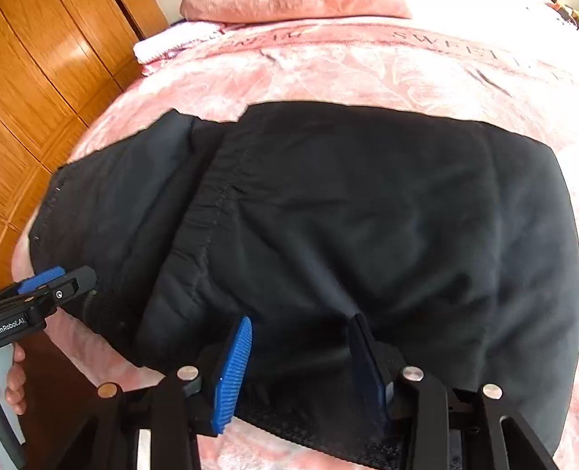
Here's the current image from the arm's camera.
Which is nearer to the camera, would you say: the black padded fabric pants at <366, 238> or the bed cover at <388, 71>? the black padded fabric pants
If you measured from the camera, would the spot at <402, 54> or the spot at <483, 290> be closer? the spot at <483, 290>
The spot at <268, 348>: more than 70 millimetres from the lens or not? Answer yes or no. yes
Work out how far the spot at <71, 324> is from the camera's viewpoint. 229 millimetres
Tell me how far into the scene the spot at <241, 452> sits, measured from the camera. 133 millimetres
How far into the scene is the spot at <321, 426>, counting from the camera? 109 millimetres
Estimate the distance from the camera to the spot at <447, 81>. 266 millimetres
